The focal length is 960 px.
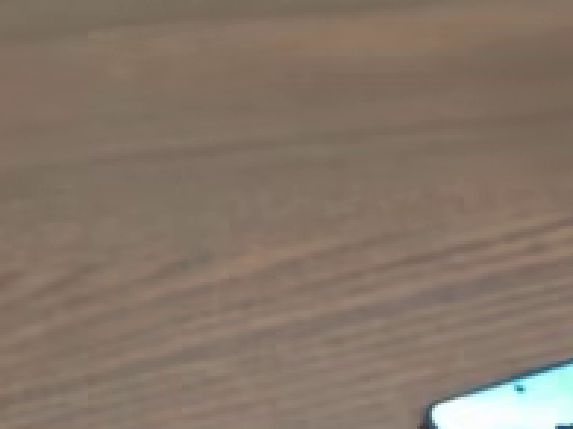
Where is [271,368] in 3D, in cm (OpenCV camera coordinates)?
(-0.7, 5.7, 36.4)

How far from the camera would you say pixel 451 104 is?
54.7 centimetres

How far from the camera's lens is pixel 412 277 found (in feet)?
1.364

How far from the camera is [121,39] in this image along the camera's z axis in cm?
60.2

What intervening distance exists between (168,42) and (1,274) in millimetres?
250

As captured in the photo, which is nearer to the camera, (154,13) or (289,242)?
(289,242)

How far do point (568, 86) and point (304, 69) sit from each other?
147 millimetres

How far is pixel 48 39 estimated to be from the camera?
0.598 metres

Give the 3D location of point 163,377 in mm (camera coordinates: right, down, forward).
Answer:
(-46, 60, 354)

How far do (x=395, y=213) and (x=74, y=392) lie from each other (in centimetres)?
17.9

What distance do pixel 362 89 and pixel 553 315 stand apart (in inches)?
7.92

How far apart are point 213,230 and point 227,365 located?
0.086 metres

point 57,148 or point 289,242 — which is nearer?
point 289,242

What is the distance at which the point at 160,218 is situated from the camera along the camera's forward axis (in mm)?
440

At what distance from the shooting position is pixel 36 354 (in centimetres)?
35.8

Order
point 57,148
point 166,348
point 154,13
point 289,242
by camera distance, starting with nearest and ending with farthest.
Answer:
point 166,348, point 289,242, point 57,148, point 154,13

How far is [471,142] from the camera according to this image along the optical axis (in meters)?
0.514

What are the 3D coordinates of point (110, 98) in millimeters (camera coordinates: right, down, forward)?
(-101, -66, 535)

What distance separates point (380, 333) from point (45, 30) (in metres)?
0.336

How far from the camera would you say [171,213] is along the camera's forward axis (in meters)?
0.445

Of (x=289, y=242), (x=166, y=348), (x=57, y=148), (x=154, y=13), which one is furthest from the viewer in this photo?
(x=154, y=13)

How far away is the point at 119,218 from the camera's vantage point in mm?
437
